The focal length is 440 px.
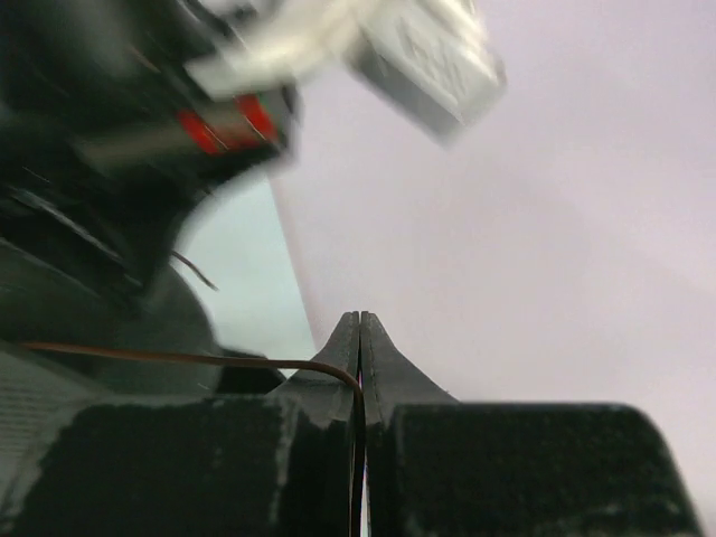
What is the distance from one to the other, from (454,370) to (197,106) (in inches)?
23.93

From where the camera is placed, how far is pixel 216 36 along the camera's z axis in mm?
107

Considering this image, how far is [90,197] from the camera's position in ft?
0.447

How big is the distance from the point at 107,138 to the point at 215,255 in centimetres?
53.3

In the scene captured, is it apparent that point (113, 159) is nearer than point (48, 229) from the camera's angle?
Yes

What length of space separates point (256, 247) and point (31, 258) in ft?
1.838

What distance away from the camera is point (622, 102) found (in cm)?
56.5

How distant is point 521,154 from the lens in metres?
0.624

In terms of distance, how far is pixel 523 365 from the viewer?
61.2 centimetres

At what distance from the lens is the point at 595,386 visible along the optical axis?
1.865 feet

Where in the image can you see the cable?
[168, 359]

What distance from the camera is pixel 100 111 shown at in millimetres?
107

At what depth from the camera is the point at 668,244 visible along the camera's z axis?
1.757ft

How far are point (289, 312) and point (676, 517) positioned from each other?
0.705 m

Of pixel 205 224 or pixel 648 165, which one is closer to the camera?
pixel 648 165

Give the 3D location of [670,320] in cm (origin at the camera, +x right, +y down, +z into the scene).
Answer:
(37.8, 6.0, 53.2)

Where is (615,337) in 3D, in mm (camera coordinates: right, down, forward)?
(326, 85, 560)

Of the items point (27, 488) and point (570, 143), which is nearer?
point (27, 488)
